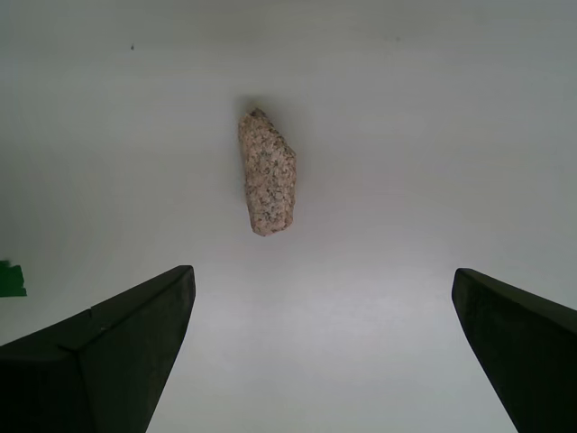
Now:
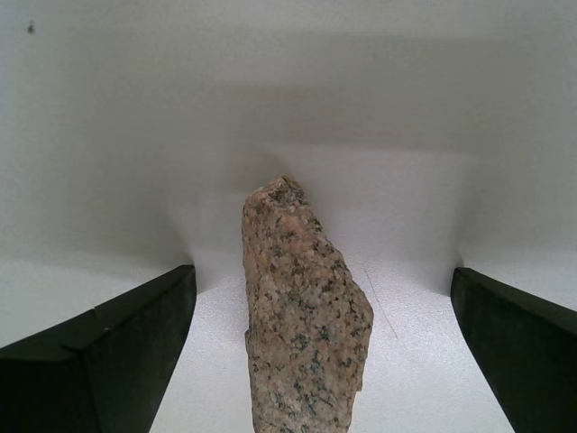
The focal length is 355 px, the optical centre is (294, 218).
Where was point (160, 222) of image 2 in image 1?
[197, 138]
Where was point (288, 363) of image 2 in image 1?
[263, 183]
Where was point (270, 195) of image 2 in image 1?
[249, 114]
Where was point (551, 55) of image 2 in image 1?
[374, 42]
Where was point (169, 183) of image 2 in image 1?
[200, 117]
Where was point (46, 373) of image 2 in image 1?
on the gripper
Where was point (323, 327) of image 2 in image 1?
[275, 161]
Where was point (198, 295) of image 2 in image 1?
[218, 176]
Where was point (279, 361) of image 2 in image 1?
[259, 182]
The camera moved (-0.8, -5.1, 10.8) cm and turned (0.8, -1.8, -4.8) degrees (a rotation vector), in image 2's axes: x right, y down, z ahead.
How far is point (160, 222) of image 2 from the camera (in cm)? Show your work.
Same point in image 1: (197, 138)
Lens distortion: small
Without the rotation = (197, 138) rotated by (-0.8, 1.8, 4.8) degrees = (216, 137)
Disparity in y = 137 - 222 = -85 px
Pixels from centre = 137 - 218 = -81 px
Depth = (focal length * move down - pixels from centre * move ahead) / disparity = (355 * (-5.1) - (-81) * 10.8) / (-85) = (-1810.5 - (-874.8)) / (-85) = -935.7 / (-85) = 11.0 cm
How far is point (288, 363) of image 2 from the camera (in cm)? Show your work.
Same point in image 1: (263, 183)
Lens distortion: small
Without the rotation = (263, 183) rotated by (-0.8, 1.8, 4.8) degrees = (277, 186)
Disparity in y = 186 - 363 = -177 px
Pixels from centre = 186 - 218 = -32 px
Depth = (focal length * move down - pixels from centre * move ahead) / disparity = (355 * (-5.1) - (-32) * 10.8) / (-177) = (-1810.5 - (-345.6)) / (-177) = -1464.9 / (-177) = 8.3 cm
